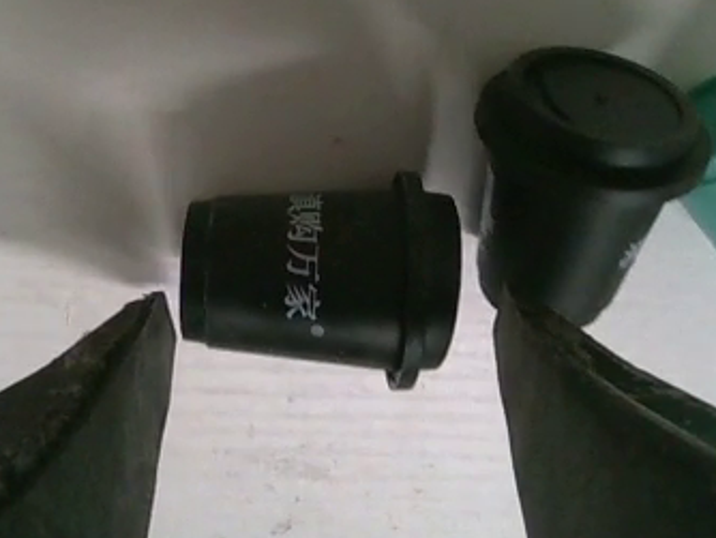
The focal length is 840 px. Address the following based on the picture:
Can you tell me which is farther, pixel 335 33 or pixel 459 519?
pixel 459 519

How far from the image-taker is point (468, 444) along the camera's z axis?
198 millimetres

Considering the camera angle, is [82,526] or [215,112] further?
[215,112]

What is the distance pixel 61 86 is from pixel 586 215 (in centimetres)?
8.4

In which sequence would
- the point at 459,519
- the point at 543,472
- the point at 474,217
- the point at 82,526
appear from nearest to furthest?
the point at 82,526 < the point at 543,472 < the point at 474,217 < the point at 459,519

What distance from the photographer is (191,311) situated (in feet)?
0.437

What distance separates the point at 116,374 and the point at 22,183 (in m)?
0.052

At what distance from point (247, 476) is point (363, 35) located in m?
0.101

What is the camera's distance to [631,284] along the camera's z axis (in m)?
0.181

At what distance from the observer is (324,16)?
0.132 meters

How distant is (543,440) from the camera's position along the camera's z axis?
0.120 metres

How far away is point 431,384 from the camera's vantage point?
184 millimetres

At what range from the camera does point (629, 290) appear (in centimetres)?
18.2

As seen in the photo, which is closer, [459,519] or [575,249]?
[575,249]

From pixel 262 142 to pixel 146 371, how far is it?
4.6cm

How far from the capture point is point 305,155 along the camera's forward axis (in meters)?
0.146

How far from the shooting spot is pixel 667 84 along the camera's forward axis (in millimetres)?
138

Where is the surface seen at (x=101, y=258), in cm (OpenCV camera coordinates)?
(-4.6, -0.2, 14.8)

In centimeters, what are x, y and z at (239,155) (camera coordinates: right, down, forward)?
(-2.1, -2.0, 14.3)

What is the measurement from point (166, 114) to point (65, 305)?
0.042m

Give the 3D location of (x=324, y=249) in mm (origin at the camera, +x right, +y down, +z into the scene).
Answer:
(-5, -3, 129)

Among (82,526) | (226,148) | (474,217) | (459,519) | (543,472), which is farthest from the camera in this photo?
(459,519)
